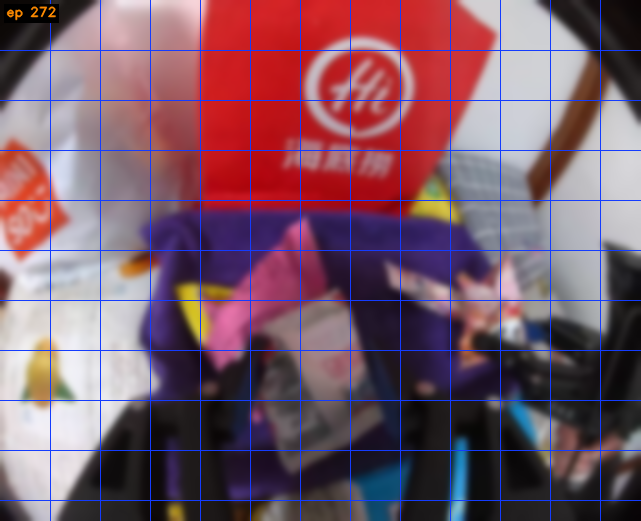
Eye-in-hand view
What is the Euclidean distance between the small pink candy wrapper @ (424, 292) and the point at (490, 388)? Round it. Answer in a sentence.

A straight line from the small pink candy wrapper @ (424, 292) to the point at (490, 388) would be 12 centimetres long.

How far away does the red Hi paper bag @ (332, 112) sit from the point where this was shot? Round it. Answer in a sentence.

The image puts the red Hi paper bag @ (332, 112) at a depth of 15 centimetres.

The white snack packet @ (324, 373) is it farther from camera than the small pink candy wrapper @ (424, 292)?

no

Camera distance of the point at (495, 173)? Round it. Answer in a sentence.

The scene depth at the point at (495, 173) is 33 centimetres.

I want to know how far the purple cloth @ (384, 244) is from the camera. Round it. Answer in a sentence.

The range from the camera to the purple cloth @ (384, 244) is 25 centimetres.

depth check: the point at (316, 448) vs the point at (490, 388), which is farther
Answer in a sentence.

For the point at (316, 448) versus the point at (490, 388), the deeper object is the point at (490, 388).

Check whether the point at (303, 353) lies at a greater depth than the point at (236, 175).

no

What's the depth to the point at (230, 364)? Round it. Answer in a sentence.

The point at (230, 364) lies at roughly 9 centimetres from the camera.

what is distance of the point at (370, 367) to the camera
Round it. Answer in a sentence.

The point at (370, 367) is at a depth of 10 centimetres.

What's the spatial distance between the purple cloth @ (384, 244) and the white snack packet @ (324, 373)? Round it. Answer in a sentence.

Measured in 3D, the distance from the purple cloth @ (384, 244) to the white snack packet @ (324, 373) is 18 centimetres.

